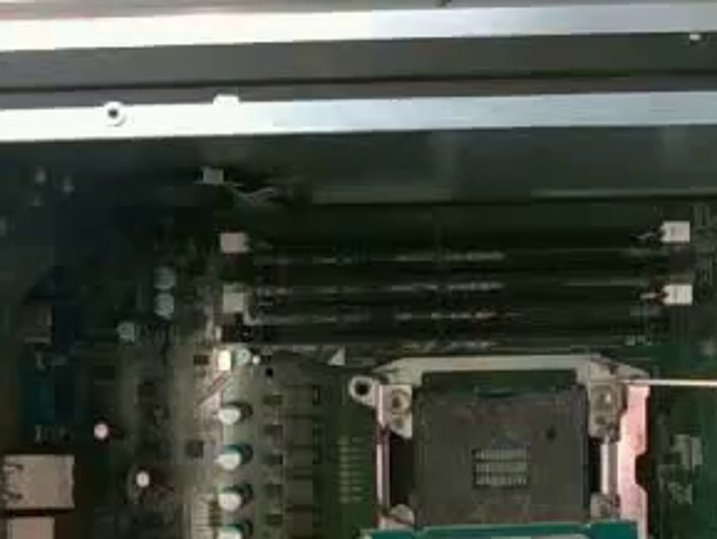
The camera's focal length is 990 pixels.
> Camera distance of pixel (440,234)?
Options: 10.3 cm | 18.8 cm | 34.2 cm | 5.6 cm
34.2 cm
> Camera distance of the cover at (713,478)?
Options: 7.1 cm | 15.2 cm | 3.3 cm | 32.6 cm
32.6 cm
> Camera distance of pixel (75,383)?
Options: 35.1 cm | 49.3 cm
35.1 cm
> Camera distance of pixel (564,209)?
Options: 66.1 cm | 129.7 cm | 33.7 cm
33.7 cm
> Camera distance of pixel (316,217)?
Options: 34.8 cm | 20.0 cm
34.8 cm
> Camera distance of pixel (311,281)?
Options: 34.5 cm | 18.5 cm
34.5 cm
